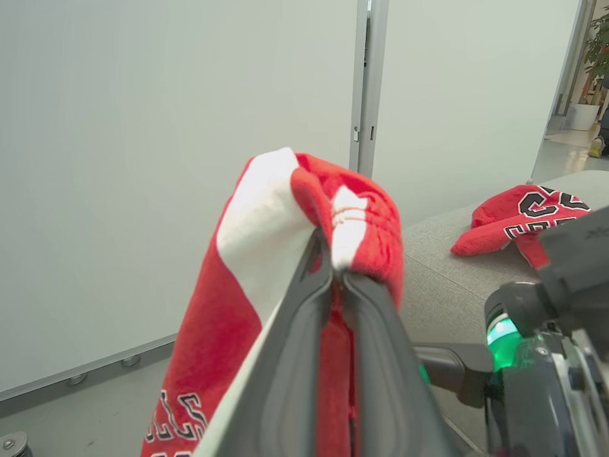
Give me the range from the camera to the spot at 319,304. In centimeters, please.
7.3

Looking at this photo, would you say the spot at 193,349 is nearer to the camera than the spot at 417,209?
Yes.

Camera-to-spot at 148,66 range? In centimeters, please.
48.7

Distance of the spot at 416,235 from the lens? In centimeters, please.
55.8

